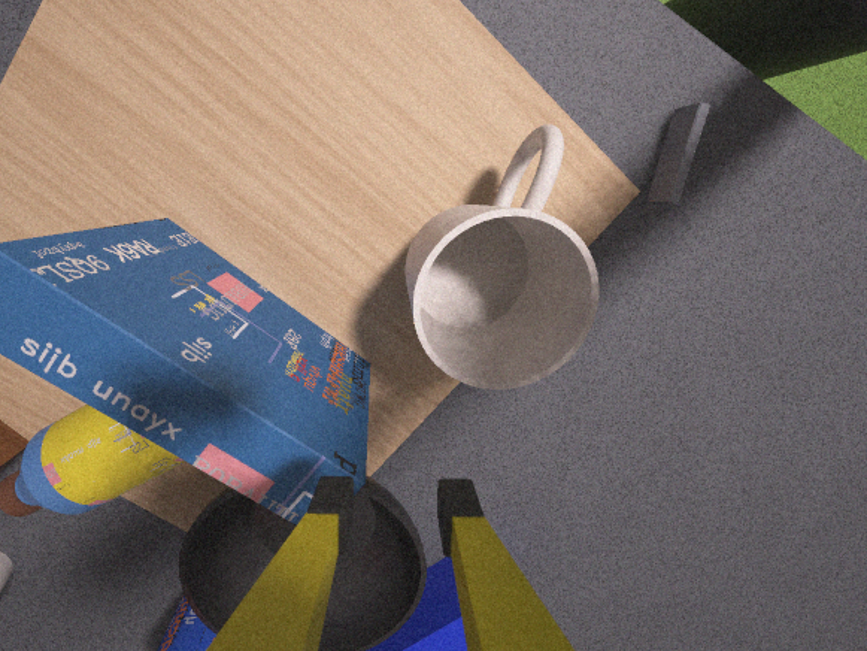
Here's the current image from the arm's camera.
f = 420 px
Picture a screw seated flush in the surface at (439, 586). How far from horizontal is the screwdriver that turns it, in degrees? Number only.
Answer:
0
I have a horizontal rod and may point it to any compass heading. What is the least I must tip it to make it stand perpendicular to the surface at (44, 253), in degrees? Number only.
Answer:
0
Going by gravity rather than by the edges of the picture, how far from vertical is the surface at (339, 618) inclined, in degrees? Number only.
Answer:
30
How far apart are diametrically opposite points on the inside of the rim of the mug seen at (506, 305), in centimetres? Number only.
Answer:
8.1
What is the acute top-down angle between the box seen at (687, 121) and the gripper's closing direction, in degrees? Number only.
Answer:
83
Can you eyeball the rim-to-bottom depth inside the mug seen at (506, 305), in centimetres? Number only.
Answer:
8.1
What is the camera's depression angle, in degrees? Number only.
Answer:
70
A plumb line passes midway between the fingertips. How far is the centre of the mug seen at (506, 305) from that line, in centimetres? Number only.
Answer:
6.7
